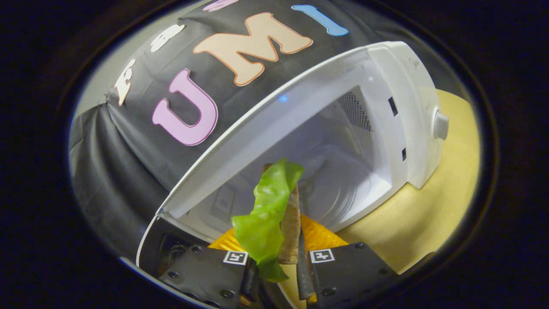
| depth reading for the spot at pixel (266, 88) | 40.6 cm. |
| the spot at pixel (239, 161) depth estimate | 10.5 cm. |
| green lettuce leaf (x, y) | (266, 206) |
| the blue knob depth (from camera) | No blue knob visible. |
